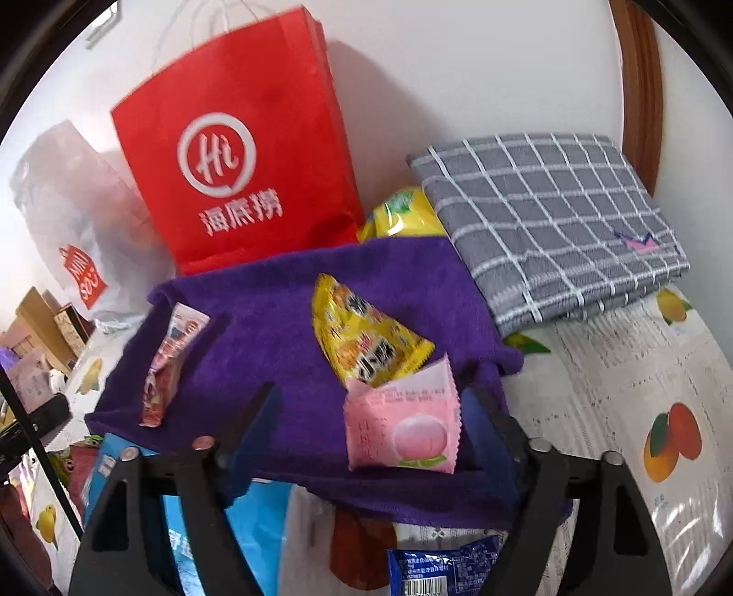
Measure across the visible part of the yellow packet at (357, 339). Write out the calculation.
Actual span ~ 4.8 cm
Edge pixels: (336, 373), (377, 310)
Apparent span = sqrt((377 - 336)**2 + (373 - 310)**2) = 75 px
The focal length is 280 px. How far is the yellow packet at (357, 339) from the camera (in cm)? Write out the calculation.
Distance from the camera = focal length * actual span / apparent span = 280 * 4.8 / 75 = 17.9 cm
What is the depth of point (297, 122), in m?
0.193
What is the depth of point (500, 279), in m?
0.191
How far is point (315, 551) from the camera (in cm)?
9.6
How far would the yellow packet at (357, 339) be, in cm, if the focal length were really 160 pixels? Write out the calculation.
Distance from the camera = focal length * actual span / apparent span = 160 * 4.8 / 75 = 10.2 cm
